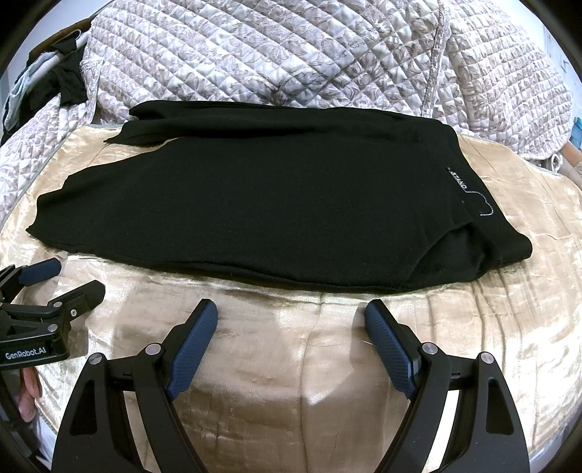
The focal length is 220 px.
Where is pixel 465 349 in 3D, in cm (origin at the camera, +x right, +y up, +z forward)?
(9.9, -6.0, 8.6)

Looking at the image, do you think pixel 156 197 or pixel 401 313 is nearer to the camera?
pixel 401 313

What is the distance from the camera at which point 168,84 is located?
0.316 metres

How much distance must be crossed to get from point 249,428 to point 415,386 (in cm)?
7.0

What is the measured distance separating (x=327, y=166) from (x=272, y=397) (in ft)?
0.590

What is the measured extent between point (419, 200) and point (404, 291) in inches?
3.40

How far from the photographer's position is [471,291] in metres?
0.114

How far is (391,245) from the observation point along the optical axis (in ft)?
0.420

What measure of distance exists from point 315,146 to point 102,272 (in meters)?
0.229

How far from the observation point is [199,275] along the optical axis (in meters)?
0.126

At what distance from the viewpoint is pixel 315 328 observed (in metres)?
0.105

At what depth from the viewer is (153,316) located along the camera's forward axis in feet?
0.350

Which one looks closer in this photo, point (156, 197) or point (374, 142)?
point (156, 197)

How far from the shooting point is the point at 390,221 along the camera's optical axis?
0.142 metres

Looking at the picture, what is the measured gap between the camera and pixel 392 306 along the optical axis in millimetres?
111

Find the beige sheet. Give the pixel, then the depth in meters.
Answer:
[309,382], 0.086 meters

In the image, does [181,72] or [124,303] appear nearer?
[124,303]

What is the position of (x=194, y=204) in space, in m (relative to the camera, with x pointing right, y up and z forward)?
(-0.074, 0.030, 0.161)
